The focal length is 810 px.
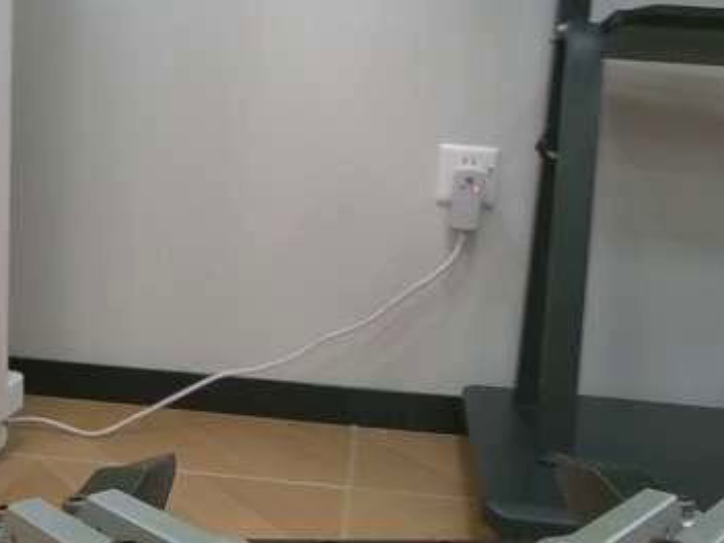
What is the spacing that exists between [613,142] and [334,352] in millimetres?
513

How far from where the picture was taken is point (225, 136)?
46.99 inches

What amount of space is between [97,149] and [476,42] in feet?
1.901

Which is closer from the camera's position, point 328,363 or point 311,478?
point 311,478

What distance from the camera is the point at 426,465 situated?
1.108 m

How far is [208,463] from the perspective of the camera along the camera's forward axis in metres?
1.050

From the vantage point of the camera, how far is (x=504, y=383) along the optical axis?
123.6cm

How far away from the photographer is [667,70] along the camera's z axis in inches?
45.88

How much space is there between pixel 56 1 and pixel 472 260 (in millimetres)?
722

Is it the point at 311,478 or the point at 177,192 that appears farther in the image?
the point at 177,192

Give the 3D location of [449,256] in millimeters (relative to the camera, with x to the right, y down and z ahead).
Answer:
(129, -22, 1212)

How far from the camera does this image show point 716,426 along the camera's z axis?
3.604 ft

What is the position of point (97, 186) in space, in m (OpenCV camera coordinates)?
(-0.401, -0.129, 1.208)

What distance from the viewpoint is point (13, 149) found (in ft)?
3.913

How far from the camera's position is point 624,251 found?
1.203m

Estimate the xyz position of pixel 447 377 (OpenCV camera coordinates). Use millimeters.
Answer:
(129, 163, 1238)

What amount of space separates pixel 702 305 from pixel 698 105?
0.291 m

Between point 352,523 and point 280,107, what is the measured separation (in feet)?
1.979

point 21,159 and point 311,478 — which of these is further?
point 21,159

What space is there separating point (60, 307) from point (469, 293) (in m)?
0.631

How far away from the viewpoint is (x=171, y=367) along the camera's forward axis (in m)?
1.245
